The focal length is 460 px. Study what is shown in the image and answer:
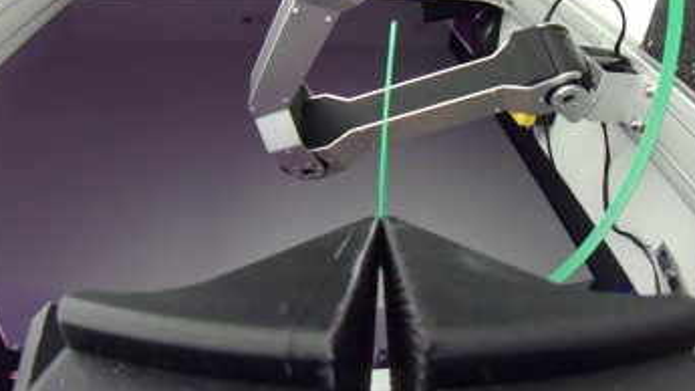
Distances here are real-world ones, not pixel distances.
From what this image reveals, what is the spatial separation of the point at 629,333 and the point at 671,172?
0.422m

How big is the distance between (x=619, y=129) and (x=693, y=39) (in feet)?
0.499

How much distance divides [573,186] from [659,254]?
19.9cm

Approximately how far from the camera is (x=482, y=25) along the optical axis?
807 millimetres

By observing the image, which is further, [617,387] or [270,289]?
[270,289]

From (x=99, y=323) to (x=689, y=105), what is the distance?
44.4cm

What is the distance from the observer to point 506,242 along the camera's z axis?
55.81 inches

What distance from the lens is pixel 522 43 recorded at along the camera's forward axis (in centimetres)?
39.6

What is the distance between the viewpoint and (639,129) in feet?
1.299

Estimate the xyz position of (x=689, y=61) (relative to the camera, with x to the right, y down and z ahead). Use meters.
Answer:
(0.329, -0.114, 0.337)

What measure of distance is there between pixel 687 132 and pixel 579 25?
0.227 meters

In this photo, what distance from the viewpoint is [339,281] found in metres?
0.066

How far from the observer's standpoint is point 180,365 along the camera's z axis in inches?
1.68

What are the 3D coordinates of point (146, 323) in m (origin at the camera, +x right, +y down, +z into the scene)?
(-0.020, 0.014, 0.042)

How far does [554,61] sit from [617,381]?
39.8 centimetres

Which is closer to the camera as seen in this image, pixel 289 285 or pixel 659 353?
pixel 659 353

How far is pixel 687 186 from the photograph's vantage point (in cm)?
33.6

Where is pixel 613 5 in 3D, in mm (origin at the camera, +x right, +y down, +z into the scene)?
(328, -223, 458)

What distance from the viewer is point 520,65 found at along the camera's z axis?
1.275ft

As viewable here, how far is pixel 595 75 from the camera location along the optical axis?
388 millimetres
